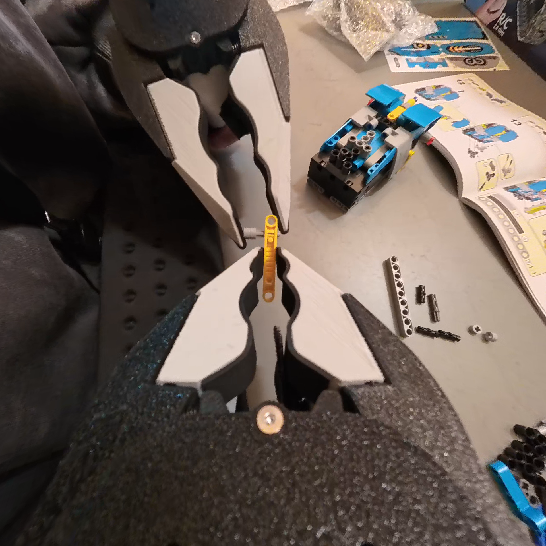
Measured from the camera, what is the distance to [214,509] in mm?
40

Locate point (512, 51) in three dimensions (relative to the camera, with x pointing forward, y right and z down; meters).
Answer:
(0.335, 0.350, -0.324)

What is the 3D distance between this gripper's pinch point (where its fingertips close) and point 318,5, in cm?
39.5

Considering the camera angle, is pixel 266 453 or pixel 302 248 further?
pixel 302 248

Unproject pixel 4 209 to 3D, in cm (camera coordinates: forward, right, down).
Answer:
(13.0, -15.2, -3.6)

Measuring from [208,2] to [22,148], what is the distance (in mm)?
149

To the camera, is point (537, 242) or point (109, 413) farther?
point (537, 242)

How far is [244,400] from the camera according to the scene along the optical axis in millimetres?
165

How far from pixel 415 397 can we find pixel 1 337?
18.0 centimetres

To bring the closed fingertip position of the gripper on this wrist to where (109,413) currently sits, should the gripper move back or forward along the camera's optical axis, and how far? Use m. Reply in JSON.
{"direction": "back", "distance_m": 0.096}

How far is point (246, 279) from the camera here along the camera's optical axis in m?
0.10

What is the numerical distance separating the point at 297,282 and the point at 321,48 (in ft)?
1.32

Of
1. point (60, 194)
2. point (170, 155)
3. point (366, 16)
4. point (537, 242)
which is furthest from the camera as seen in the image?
point (366, 16)

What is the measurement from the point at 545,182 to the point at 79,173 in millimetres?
450

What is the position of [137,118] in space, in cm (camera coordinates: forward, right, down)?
(12.9, -7.6, -8.7)

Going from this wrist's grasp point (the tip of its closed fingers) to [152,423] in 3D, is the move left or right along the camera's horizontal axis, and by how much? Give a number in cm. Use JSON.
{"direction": "left", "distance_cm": 2.8}

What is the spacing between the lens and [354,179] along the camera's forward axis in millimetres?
208

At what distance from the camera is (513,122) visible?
258mm

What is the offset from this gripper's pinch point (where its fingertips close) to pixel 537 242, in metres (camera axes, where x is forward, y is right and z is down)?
(0.061, 0.247, -0.013)

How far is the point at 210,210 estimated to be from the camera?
5.66 inches

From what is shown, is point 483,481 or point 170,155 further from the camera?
point 170,155

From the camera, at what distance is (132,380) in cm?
6.3

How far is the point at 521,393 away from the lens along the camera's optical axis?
0.18 meters

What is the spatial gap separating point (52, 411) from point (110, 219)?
0.475 ft

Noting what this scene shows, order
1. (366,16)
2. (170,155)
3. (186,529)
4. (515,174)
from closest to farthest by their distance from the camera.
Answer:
(186,529)
(170,155)
(515,174)
(366,16)

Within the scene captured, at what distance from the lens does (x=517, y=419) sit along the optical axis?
0.563ft

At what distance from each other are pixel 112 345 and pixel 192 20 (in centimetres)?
20.4
